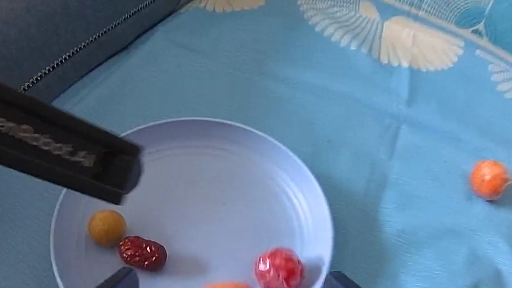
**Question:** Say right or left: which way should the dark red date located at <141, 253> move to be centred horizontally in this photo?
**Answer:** right

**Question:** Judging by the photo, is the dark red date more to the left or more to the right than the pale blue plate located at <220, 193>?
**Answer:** left

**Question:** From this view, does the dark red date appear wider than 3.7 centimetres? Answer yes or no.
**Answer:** no

